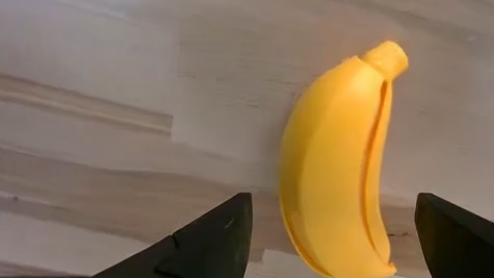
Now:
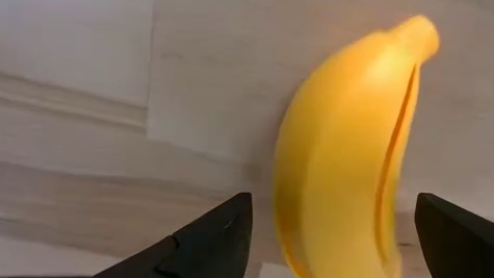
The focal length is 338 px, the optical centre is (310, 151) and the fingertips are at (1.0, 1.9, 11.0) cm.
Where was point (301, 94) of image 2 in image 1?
[298, 106]
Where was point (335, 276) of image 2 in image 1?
[333, 258]
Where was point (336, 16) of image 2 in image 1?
[323, 43]
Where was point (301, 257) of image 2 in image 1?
[303, 239]
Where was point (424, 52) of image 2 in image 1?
[395, 70]
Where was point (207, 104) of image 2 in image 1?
[221, 113]
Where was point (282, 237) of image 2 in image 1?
[287, 221]
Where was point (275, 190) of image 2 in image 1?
[279, 184]
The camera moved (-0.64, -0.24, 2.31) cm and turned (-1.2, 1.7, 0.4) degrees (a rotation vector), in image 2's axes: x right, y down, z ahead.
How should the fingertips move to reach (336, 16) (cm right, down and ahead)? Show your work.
Same point in image 1: (323, 43)
Lens distortion: small
Corrected for the turn = (323, 43) rotated by (1.2, -1.7, -0.4) degrees = (312, 35)
Shift in x = 312 − 336 = -24 px
Pixels from centre = 312 − 310 = 2 px
Depth = (focal length × move right − pixels from centre × move ahead) / shift = (338 × (-0.64) − 2 × 2.31) / (-24) = (-216.32 − 4.62) / (-24) = -220.94 / (-24) = 9.2 cm
Right of the camera = (x − centre x) × depth / focal length = (336 − 310) × 9.2 / 338 = 0.7 cm
Down from the camera = (y − centre y) × depth / focal length = (16 − 151) × 9.2 / 338 = -3.7 cm
From the fingertips = (right, down, depth) − fingertips = (0.7, -3.7, 9.2) − (1.0, 1.9, 11.0) = (-0.3, -5.6, -1.8) cm
Between the fingers? no
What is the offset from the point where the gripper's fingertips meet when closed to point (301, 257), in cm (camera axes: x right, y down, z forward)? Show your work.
Same point in image 1: (303, 239)
Lens distortion: small
Corrected for the turn = (303, 239) rotated by (1.2, -1.7, -0.4) degrees = (294, 232)
Shift in y = 232 − 257 = -25 px
Pixels from centre = 232 − 151 = 81 px
Depth = (focal length × move down − pixels from centre × move ahead) / shift = (338 × (-0.24) − 81 × 2.31) / (-25) = (-81.12 − 187.11) / (-25) = -268.23 / (-25) = 10.7 cm
Right of the camera = (x − centre x) × depth / focal length = (301 − 310) × 10.7 / 338 = -0.3 cm
Down from the camera = (y − centre y) × depth / focal length = (257 − 151) × 10.7 / 338 = 3.4 cm
From the fingertips = (right, down, depth) − fingertips = (-0.3, 3.4, 10.7) − (1.0, 1.9, 11.0) = (-1.3, 1.5, -0.3) cm
Between the fingers? maybe
